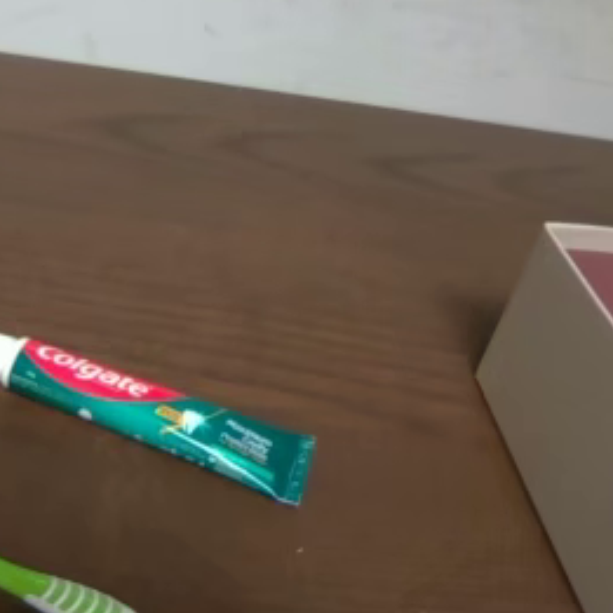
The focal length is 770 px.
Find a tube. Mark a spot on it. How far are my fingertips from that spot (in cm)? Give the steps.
Where the fingertips would meet: at (240, 471), depth ≈ 9.5 cm
Tube: at (186, 426), depth ≈ 29.7 cm
Forward = object depth − fingertip depth = 29.7 − 9.5 = 20.2 cm
Right of the fingertips ≈ -2.3 cm
Down from the fingertips ≈ 5.4 cm
Straight-line distance = √(forward² + right² + down²) = √(20.2² + (-2.3)² + 5.4²) = 21.0 cm
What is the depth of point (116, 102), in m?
0.55
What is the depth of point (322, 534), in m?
0.28
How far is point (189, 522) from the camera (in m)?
0.28
